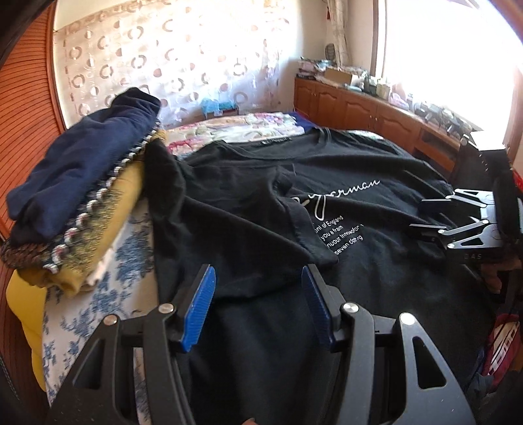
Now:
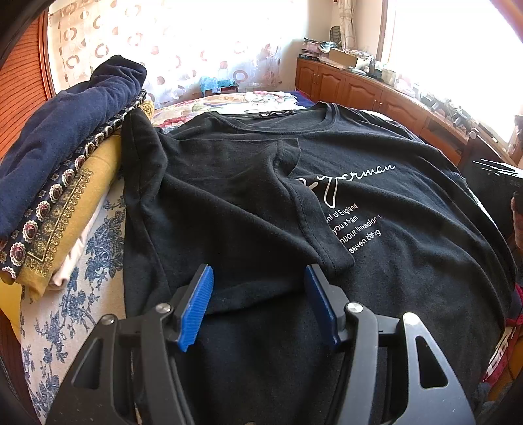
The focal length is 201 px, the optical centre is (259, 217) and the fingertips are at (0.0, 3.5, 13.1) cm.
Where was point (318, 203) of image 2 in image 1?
[308, 217]
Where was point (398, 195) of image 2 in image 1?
[381, 206]
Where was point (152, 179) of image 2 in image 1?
[176, 199]
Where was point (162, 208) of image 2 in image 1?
[185, 223]
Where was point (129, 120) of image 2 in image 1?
[151, 149]
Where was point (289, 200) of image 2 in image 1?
[285, 215]
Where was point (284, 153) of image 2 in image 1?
[281, 177]
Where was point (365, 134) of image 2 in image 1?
[354, 155]
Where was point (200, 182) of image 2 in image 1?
[214, 202]
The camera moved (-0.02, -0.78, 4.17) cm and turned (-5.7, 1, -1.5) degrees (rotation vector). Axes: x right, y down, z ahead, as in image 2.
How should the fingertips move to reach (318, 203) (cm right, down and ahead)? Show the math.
Same point in image 1: (308, 217)
Lens distortion: too large to triangulate
Depth ≈ 15.1 cm
Right of the camera = (x − centre x) × depth ÷ focal length = (318 − 259) × 15.1 ÷ 201 = 4.4 cm
Down from the camera = (y − centre y) × depth ÷ focal length = (203 − 217) × 15.1 ÷ 201 = -1.1 cm
Offset = (right, down, depth) − fingertips = (4.4, -1.1, 15.1) − (0.0, 3.5, 13.1) = (4.4, -4.6, 2.0) cm
Between the fingers? no
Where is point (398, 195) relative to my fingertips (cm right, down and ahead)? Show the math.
Same point in image 1: (381, 206)
Lens distortion: too large to triangulate
Depth ≈ 16.3 cm
Right of the camera ≈ 13.7 cm
Down from the camera ≈ -2.2 cm
Offset = (right, down, depth) − fingertips = (13.7, -2.2, 16.3) − (0.0, 3.5, 13.1) = (13.7, -5.7, 3.2) cm
Between the fingers? no
